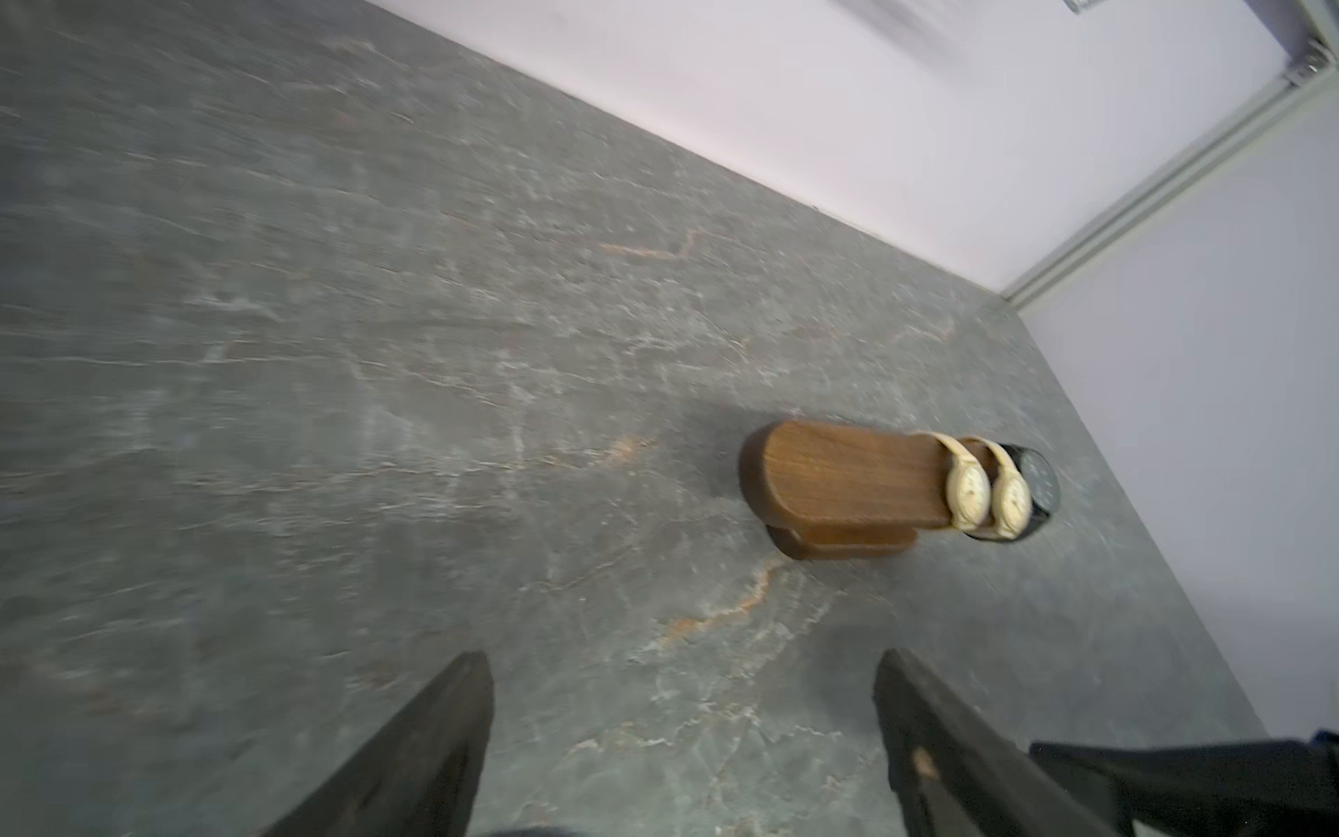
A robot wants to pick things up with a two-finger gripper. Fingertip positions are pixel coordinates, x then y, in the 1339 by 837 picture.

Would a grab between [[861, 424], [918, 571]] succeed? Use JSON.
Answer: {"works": true}

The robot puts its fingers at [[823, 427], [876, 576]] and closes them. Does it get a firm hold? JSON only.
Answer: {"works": true}

